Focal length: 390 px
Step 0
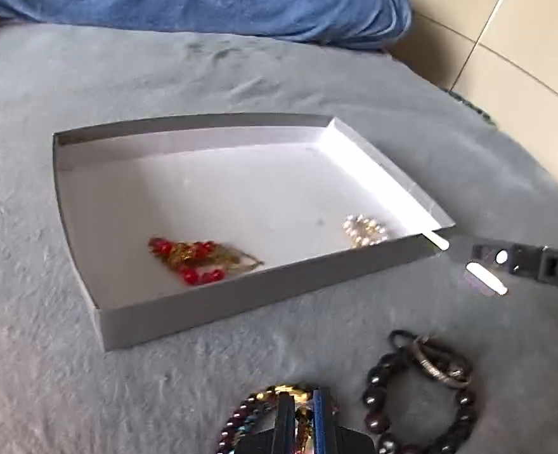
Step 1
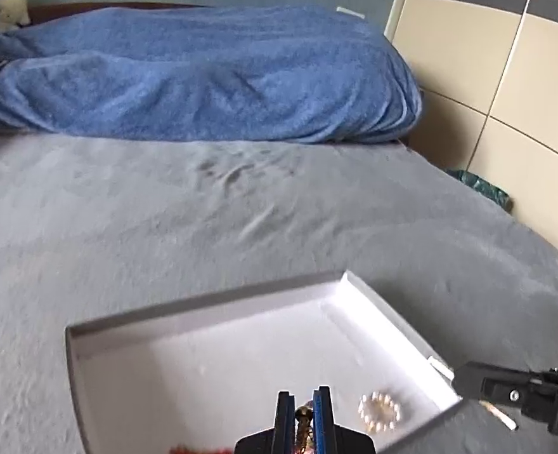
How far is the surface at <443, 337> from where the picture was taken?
Approximately 40.0cm
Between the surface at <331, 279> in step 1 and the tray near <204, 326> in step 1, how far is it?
Approximately 14.2cm
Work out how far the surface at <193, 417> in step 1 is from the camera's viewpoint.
Approximately 26.1cm
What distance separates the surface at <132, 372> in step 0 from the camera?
Approximately 17.8cm
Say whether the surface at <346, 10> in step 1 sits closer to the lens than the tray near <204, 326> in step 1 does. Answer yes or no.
No
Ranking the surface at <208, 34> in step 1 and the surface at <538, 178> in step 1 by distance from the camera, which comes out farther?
The surface at <538, 178> in step 1
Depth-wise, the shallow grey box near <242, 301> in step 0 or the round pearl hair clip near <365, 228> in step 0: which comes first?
The shallow grey box
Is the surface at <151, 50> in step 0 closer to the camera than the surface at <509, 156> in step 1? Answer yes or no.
Yes
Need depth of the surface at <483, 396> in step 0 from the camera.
Approximately 21.9cm
